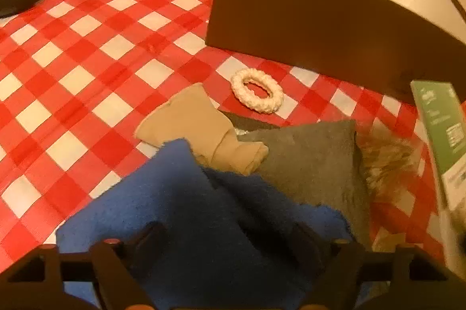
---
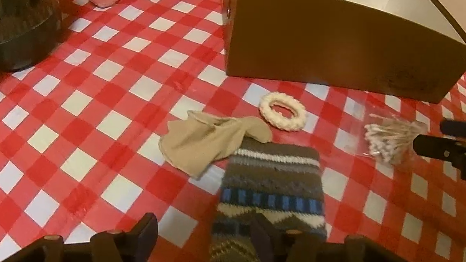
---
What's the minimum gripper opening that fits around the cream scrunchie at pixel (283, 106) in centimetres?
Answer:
Measured across, the cream scrunchie at pixel (283, 106) comes to 5.2 centimeters.
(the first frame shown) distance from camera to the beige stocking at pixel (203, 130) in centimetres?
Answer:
The camera sees the beige stocking at pixel (203, 130) at a depth of 20.6 centimeters.
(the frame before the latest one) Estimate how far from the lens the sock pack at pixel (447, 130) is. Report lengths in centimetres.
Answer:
Seen from the camera, the sock pack at pixel (447, 130) lies at a depth of 13.9 centimeters.
